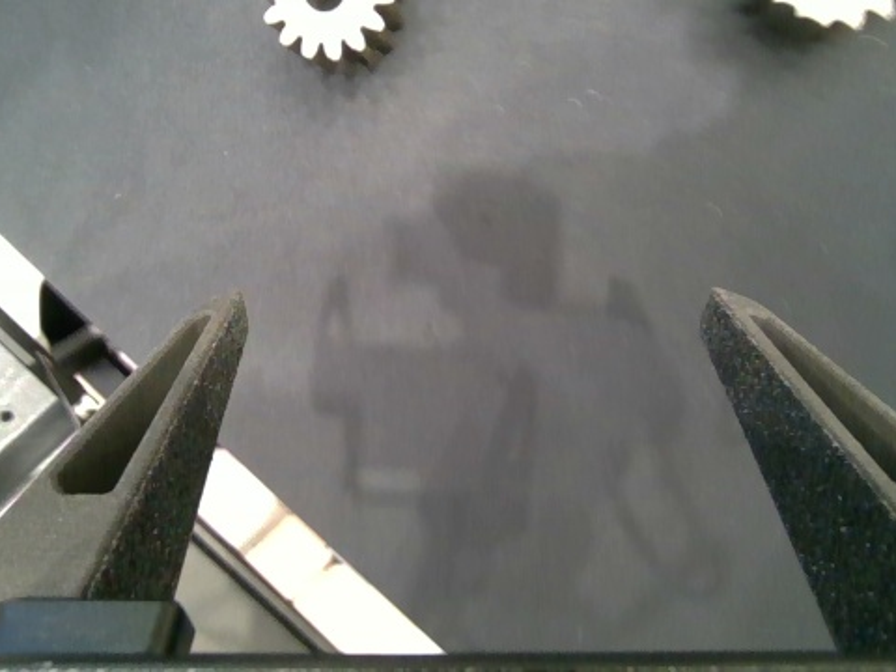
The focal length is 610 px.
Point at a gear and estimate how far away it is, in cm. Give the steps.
Pixel: (333, 28)
Opposite edges: (280, 33), (387, 33)
Size in the image = 387 − 280 = 107 px
True size ≈ 3.3 cm
Depth = focal length × true size ÷ size in the image = 610 × 3.3 ÷ 107 = 18.8 cm
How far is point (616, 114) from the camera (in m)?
0.201
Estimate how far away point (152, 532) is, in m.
0.081
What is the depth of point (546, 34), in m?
0.198
